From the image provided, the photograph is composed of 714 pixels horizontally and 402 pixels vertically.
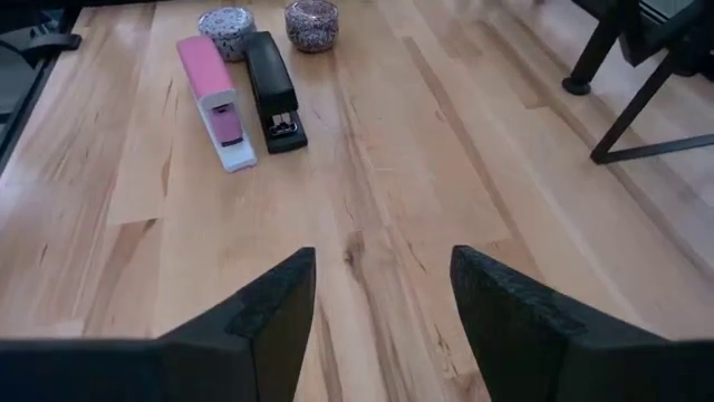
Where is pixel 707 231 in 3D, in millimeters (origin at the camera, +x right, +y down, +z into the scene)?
(276, 24, 282)

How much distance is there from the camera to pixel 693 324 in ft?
0.78

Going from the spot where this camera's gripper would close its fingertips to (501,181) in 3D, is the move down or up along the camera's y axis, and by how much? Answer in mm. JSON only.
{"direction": "up", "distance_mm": 35}

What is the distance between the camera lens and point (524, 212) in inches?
11.48

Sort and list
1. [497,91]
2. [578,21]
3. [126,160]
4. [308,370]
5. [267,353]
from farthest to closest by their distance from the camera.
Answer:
[578,21]
[497,91]
[126,160]
[308,370]
[267,353]

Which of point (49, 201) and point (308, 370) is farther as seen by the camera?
point (49, 201)

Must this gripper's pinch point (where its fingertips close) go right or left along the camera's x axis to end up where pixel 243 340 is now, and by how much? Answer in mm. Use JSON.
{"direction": "left", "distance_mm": 28}

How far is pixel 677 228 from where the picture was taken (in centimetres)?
28.4

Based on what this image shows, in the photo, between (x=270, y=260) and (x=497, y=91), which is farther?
(x=497, y=91)

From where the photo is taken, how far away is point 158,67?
40.7 cm

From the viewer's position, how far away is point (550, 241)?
27.5cm

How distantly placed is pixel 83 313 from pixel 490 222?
0.971ft

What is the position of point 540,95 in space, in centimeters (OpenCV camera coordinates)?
(19.7, -11.2, 38.5)

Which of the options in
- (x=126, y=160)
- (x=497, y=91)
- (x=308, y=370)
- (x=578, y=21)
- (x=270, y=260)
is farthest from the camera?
(x=578, y=21)

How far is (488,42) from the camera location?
0.45 m

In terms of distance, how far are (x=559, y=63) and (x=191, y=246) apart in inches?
17.31

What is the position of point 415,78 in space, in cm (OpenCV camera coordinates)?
(6.6, -13.4, 40.0)

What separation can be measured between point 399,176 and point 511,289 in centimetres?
24.0

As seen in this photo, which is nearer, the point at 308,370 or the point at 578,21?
the point at 308,370

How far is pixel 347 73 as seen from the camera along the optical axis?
0.40 metres

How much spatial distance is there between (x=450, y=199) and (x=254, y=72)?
0.651 feet

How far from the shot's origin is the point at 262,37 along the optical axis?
1.194 feet

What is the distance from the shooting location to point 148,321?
0.23m

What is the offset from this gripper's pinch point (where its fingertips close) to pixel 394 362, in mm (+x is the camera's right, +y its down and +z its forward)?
(13, 81, 112)

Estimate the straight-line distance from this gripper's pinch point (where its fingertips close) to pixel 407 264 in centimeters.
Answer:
15.8

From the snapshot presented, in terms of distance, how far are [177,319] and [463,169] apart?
251 mm

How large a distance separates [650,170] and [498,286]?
1.112 feet
